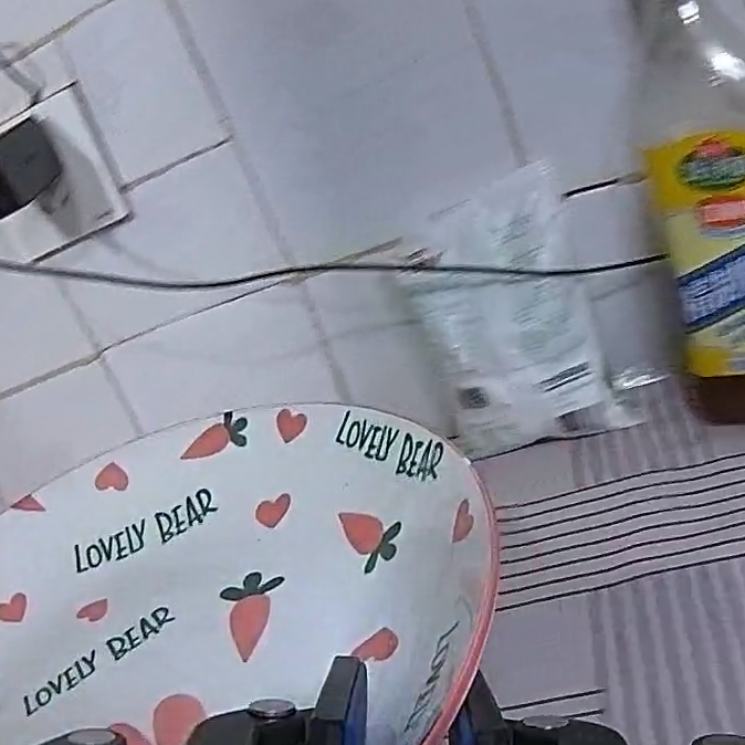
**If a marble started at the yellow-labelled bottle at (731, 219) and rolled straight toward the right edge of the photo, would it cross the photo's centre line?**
no

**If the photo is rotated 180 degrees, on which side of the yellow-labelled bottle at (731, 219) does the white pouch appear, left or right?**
right

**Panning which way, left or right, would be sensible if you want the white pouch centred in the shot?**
right

